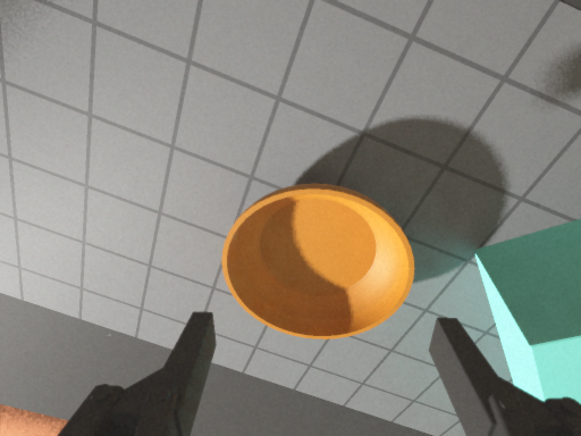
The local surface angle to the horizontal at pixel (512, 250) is 90°.
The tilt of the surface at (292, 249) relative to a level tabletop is 0°.
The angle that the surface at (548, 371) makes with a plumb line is 90°.
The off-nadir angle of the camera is 32°.
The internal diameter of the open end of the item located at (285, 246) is 8.9 cm.
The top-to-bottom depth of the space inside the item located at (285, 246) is 2.0 cm.
